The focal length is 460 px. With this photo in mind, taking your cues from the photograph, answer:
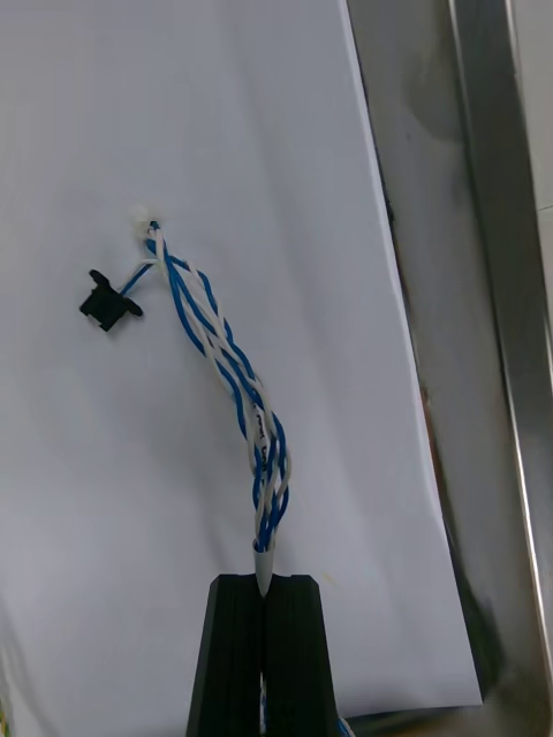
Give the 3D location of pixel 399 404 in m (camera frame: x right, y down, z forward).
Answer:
(0.037, 0.010, 0.127)

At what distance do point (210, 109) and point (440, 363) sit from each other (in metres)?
0.08

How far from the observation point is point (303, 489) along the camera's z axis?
13.2 centimetres

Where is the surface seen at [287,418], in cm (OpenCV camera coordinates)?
(0.6, 1.4, 12.6)

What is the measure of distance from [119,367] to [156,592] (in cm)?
7.2

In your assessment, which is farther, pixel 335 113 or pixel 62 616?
pixel 62 616

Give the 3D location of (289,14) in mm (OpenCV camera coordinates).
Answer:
(5, -78, 99)

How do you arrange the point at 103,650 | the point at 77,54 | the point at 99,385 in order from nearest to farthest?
1. the point at 77,54
2. the point at 99,385
3. the point at 103,650

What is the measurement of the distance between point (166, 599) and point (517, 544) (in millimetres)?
102

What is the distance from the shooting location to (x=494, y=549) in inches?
4.90

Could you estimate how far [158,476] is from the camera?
5.07 inches

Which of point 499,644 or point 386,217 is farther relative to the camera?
point 499,644

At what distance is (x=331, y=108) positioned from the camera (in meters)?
0.10

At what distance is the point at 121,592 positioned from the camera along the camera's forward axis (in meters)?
0.14

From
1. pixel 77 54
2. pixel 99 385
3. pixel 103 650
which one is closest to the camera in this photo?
pixel 77 54

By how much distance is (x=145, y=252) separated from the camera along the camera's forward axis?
112mm

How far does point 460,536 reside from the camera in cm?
13.5

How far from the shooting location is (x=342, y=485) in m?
0.13

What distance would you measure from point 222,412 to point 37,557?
0.236ft

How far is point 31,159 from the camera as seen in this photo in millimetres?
105

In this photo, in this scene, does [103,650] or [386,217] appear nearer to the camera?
[386,217]

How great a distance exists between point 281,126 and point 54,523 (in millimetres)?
123

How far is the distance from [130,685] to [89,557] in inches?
2.01
